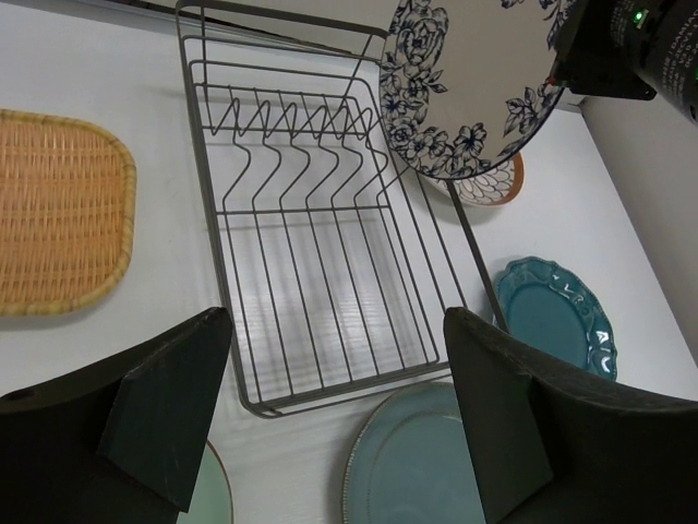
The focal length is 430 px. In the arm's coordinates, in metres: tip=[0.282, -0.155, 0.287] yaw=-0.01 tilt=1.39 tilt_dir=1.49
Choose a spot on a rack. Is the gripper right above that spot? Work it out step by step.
Rack: pixel (335, 264)
Going straight down, the gripper lands at: (231, 422)
Gap right in the picture ≈ 0.091 m
Gap up in the picture ≈ 0.172 m
Picture right, in the arm's axes = (cos(yaw), sin(yaw)) = (cos(-0.01), sin(-0.01)) = (1.000, -0.010)
Picture up, in the arm's axes = (-sin(yaw), cos(yaw)) = (0.010, 1.000)
Move = gap right · picture right + gap up · picture up = 0.091 · (1.000, -0.010) + 0.172 · (0.010, 1.000) = (0.093, 0.171) m
Goal = tip + move = (0.282, -0.155) + (0.093, 0.171) = (0.375, 0.016) m
Distance to move = √(0.093² + 0.171²) = 0.195 m
Lined up (within 0.02 m)? 0.195 ≥ 0.02, so no
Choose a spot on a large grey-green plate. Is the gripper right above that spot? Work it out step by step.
Large grey-green plate: pixel (410, 475)
Going straight down, the gripper lands at: (231, 422)
Gap right in the picture ≈ 0.173 m
Gap up in the picture ≈ -0.040 m
Picture right, in the arm's axes = (cos(yaw), sin(yaw)) = (cos(-0.01), sin(-0.01)) = (1.000, -0.010)
Picture up, in the arm's axes = (-sin(yaw), cos(yaw)) = (0.010, 1.000)
Move = gap right · picture right + gap up · picture up = 0.173 · (1.000, -0.010) + (-0.040) · (0.010, 1.000) = (0.173, -0.042) m
Goal = tip + move = (0.282, -0.155) + (0.173, -0.042) = (0.455, -0.197) m
Distance to move = √(0.173² + (-0.042)²) = 0.178 m
Lined up (within 0.02 m)? 0.178 ≥ 0.02, so no
